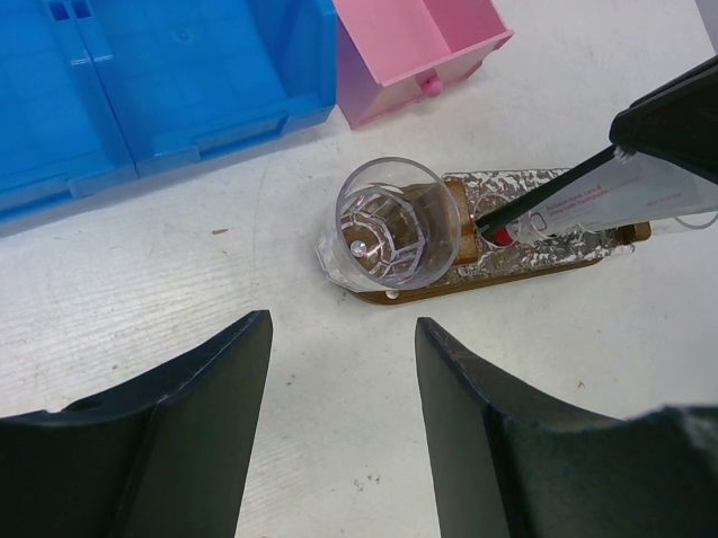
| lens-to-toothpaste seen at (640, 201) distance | 26.8 centimetres |
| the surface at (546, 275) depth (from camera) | 45.0 centimetres |
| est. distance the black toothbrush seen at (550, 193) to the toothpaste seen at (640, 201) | 5.2 centimetres |
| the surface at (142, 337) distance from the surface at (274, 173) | 16.5 centimetres |
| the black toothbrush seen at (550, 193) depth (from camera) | 27.9 centimetres |
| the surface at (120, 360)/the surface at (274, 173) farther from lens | The surface at (274, 173) |
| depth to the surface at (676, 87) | 17.7 centimetres |
